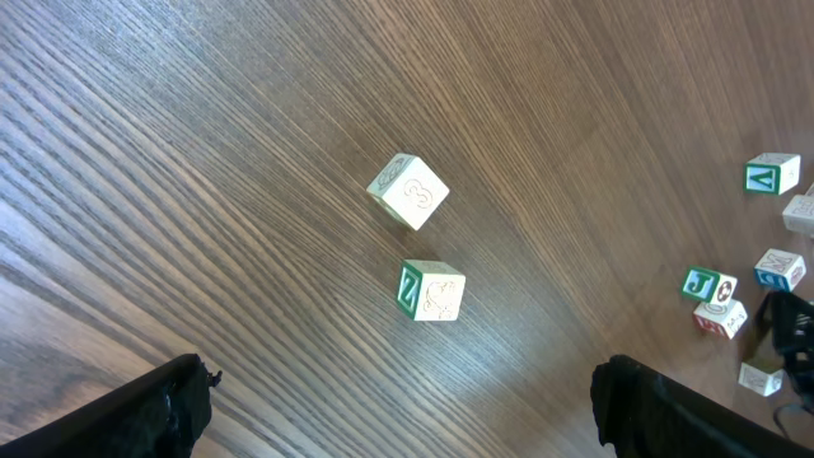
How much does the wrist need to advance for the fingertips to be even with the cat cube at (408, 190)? around 14.0 cm
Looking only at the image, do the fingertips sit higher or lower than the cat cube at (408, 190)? lower
